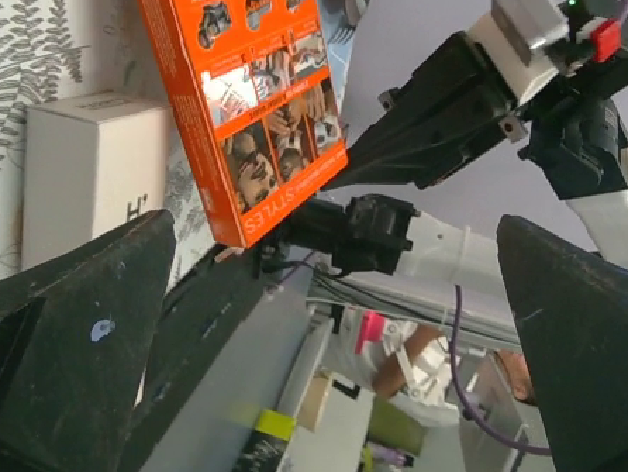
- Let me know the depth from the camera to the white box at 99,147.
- 20.9 cm.
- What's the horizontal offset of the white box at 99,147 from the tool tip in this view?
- Left 9.0 cm.
